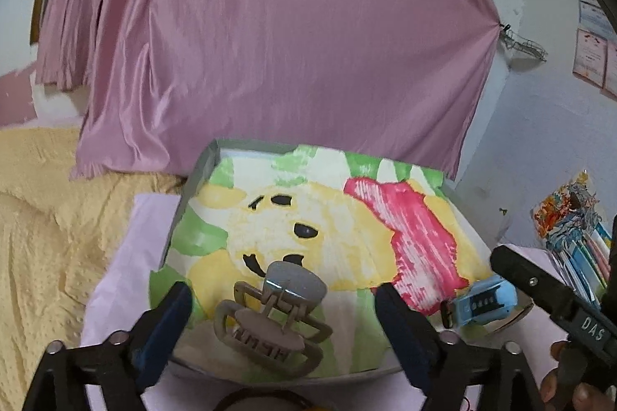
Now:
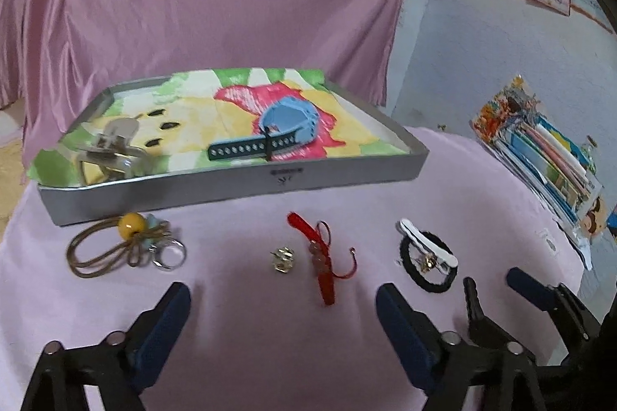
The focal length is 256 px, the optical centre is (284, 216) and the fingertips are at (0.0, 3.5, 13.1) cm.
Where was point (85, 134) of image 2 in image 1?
[195, 220]
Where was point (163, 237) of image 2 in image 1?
out of view
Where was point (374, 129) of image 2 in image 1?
[482, 254]
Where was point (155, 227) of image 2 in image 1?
out of view
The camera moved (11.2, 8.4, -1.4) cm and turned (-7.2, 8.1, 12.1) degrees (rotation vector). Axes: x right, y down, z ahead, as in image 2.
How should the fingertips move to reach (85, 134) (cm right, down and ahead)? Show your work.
Match in image 1: (195, 220)
Lens distortion: too large to triangulate
Depth by eye ~ 19.9 cm
Right of the camera ~ -21.1 cm
Down from the camera ~ -8.7 cm
From the fingertips = (right, down, depth) - fingertips = (-21.1, -8.7, 19.9) - (0.0, 3.5, 13.1) = (-21.1, -12.2, 6.8) cm
Is that point where the fingertips would close? no
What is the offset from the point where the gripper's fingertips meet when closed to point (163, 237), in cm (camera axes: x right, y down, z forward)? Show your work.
Match in image 1: out of view, so can't triangulate
Depth by eye ~ 13.8 cm
Right of the camera ~ -7.1 cm
Down from the camera ~ 1.2 cm
From the fingertips = (right, down, depth) - fingertips = (-7.1, 1.2, 13.8) - (0.0, 3.5, 13.1) = (-7.1, -2.3, 0.7) cm
Is that point where the fingertips would close? no
